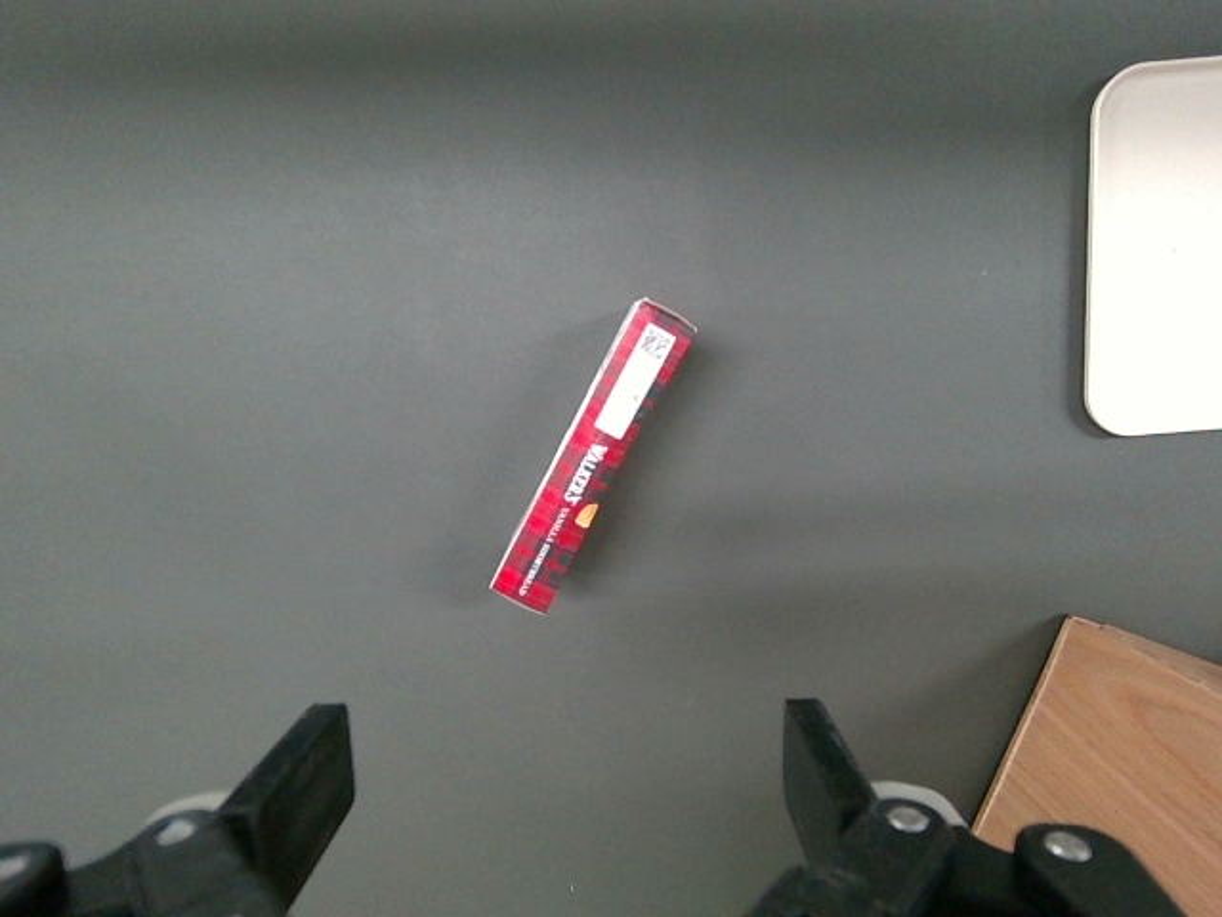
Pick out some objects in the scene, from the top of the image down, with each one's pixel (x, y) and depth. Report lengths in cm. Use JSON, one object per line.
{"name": "red plaid box", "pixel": [652, 339], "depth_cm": 45.5}
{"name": "white plastic tray", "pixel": [1154, 358], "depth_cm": 55.2}

